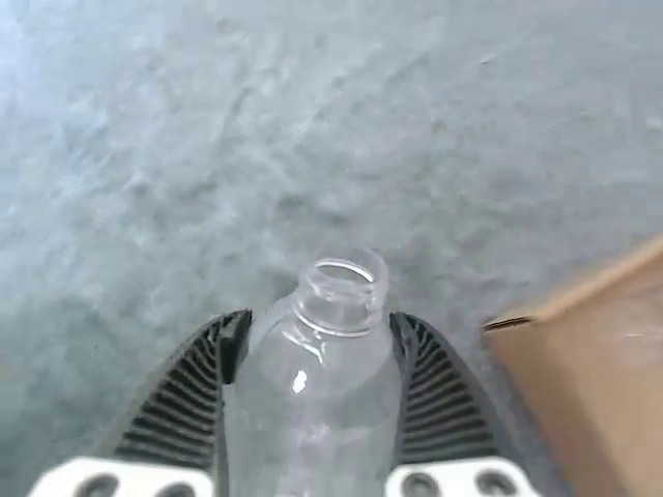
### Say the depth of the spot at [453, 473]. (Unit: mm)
76 millimetres

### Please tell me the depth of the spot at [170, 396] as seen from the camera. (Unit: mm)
93 millimetres

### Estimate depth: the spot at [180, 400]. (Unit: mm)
93 millimetres

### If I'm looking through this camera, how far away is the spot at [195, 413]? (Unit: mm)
91 millimetres

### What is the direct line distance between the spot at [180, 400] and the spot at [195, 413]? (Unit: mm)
4 millimetres

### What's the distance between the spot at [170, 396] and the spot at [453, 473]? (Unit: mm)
55 millimetres

